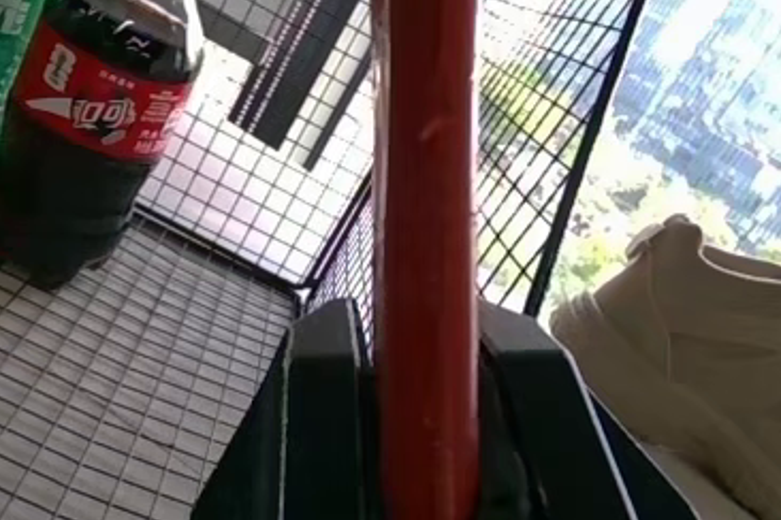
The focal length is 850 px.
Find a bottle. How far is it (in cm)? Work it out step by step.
Pixel: (109, 71)
Opposite edges: (28, 53), (179, 113)
Apparent size = sqrt((179 - 28)^2 + (113 - 53)^2) = 162 px
Physical size: about 5.6 cm
Distance = focal length * physical size / apparent size = 850 * 5.6 / 162 = 29.4 cm
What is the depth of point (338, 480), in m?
0.064
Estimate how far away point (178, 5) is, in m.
0.299
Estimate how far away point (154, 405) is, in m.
0.299
